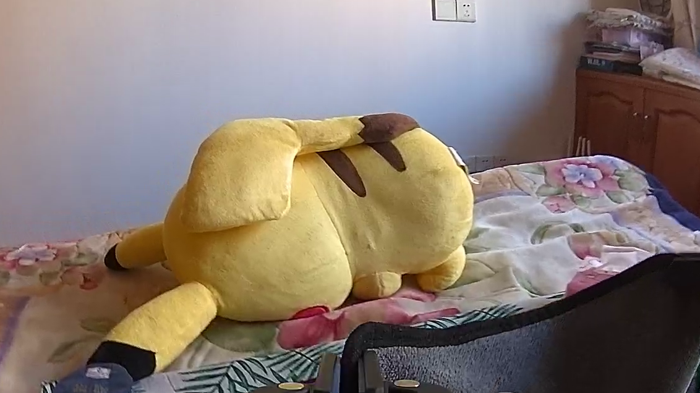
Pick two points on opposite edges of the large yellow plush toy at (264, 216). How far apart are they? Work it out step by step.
Real size ≈ 21.9 cm
Edge pixels: (236, 121), (293, 316)
Size in pixels = √((293 - 236)² + (316 - 121)²) = 203 px
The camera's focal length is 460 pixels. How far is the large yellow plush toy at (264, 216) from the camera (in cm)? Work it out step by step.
Depth = focal length · real size / size in pixels = 460 · 21.9 / 203 = 49.6 cm
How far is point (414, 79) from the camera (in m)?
1.444
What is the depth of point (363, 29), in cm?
133.4
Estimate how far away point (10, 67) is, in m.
1.052
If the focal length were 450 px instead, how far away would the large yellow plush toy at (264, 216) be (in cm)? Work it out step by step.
Depth = focal length · real size / size in pixels = 450 · 21.9 / 203 = 48.5 cm
